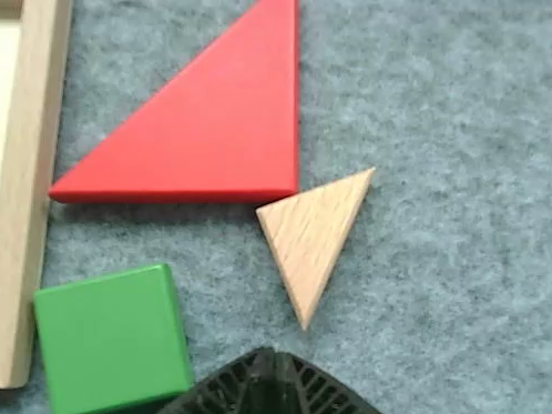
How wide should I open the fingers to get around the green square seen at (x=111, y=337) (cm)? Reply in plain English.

The real-world width of the green square seen at (x=111, y=337) is close to 3.6 cm.

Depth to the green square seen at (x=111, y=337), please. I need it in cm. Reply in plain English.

Along the camera's viewing axis, the green square seen at (x=111, y=337) is 12.8 cm out.

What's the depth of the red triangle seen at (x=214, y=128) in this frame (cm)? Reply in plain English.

The z-distance from the camera to the red triangle seen at (x=214, y=128) is 13.7 cm.

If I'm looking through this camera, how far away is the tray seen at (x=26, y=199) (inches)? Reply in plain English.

The z-distance from the camera to the tray seen at (x=26, y=199) is 5.3 in.

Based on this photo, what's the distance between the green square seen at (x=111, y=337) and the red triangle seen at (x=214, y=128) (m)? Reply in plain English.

A string stretched from the green square seen at (x=111, y=337) to the red triangle seen at (x=214, y=128) would measure 0.062 m.

